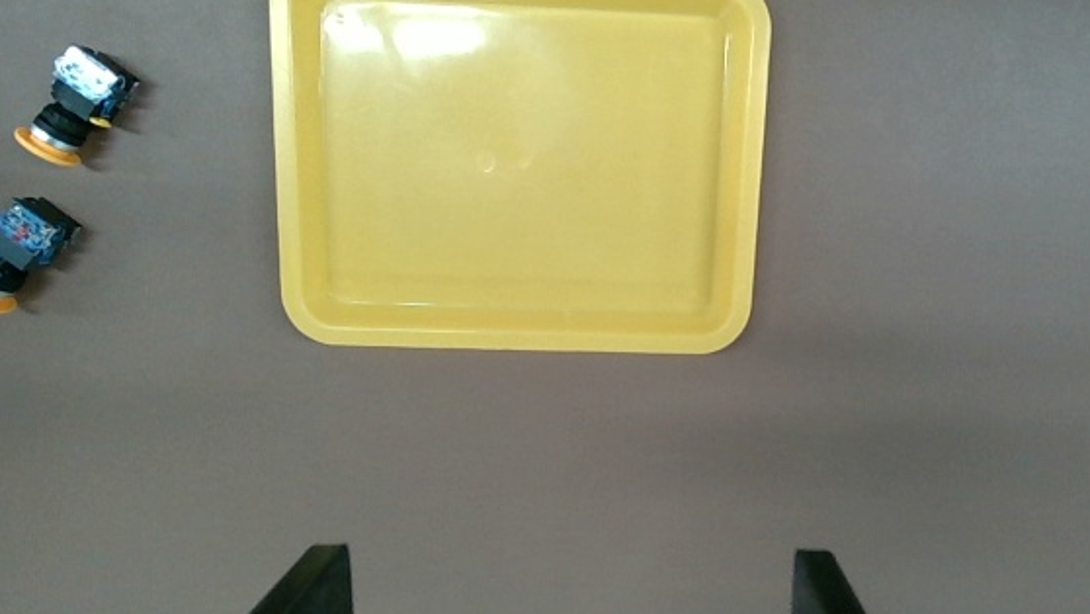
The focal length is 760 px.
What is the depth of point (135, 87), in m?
0.52
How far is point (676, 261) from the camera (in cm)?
56.8
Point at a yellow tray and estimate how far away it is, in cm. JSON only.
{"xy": [518, 153], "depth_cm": 54.5}
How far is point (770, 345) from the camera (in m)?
0.58
